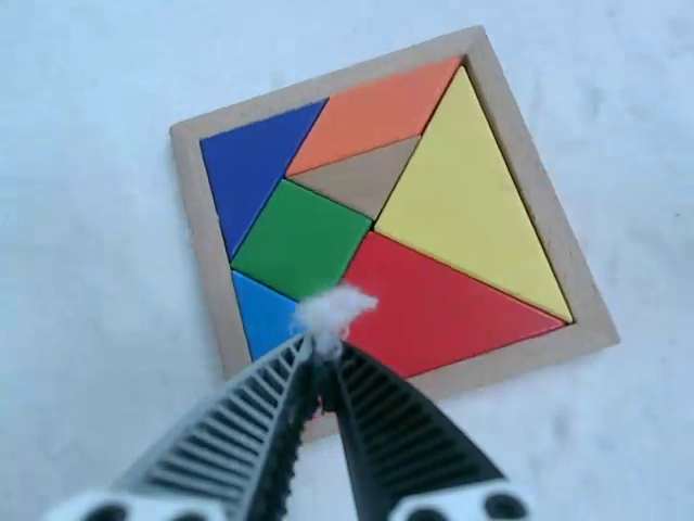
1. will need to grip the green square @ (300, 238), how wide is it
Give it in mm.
35 millimetres
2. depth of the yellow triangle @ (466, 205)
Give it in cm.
16.4 centimetres
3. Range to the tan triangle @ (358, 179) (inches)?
6.7 inches
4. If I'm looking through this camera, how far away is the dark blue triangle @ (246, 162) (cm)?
17.5 centimetres
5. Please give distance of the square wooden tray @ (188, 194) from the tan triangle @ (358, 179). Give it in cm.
6.2 centimetres
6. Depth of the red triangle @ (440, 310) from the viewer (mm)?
156 millimetres
